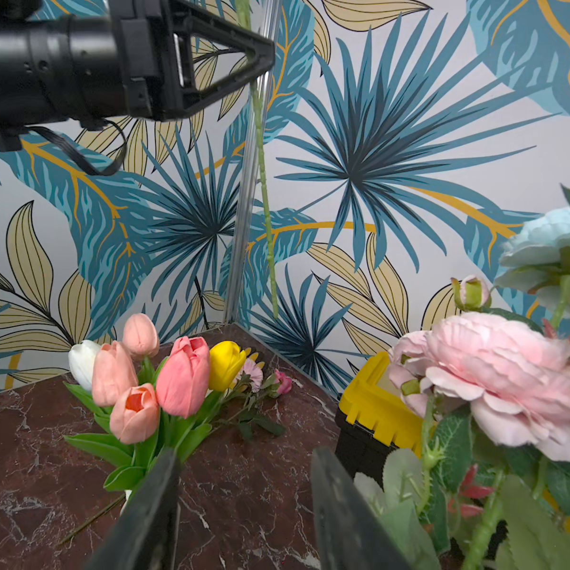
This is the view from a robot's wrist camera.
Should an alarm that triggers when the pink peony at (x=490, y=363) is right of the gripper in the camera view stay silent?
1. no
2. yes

1

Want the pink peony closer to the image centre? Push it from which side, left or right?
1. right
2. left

1

